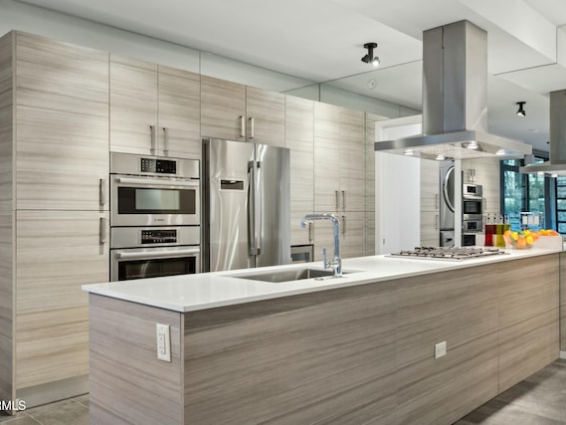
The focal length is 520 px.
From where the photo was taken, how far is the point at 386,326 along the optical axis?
2.57 m

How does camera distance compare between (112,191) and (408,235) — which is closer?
(112,191)

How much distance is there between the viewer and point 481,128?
3563 mm

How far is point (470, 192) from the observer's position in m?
4.82

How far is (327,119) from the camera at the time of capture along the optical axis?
5217 mm

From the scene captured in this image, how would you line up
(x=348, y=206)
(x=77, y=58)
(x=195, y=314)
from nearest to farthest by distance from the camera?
(x=195, y=314)
(x=77, y=58)
(x=348, y=206)

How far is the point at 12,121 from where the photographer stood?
3089 mm

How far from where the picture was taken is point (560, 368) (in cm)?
406

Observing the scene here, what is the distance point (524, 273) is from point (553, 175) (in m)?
1.22

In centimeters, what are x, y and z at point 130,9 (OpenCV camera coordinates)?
(-111, -148, 381)

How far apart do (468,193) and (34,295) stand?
3679mm

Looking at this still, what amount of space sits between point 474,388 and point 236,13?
3061mm

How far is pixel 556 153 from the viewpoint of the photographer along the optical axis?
456cm

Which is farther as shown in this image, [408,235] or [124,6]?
[408,235]

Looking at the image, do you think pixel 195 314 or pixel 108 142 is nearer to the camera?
pixel 195 314

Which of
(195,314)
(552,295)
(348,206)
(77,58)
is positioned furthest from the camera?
(348,206)

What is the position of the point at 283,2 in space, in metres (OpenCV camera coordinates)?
(0.00, -1.50, 3.74)

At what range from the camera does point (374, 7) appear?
3113mm

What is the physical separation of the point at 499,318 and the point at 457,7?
1999 millimetres

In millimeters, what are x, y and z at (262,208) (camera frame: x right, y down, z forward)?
(-179, -34, 4489)

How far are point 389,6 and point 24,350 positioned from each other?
2.99m

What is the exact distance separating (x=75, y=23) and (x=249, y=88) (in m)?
1.44

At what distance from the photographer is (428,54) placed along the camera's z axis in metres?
3.56
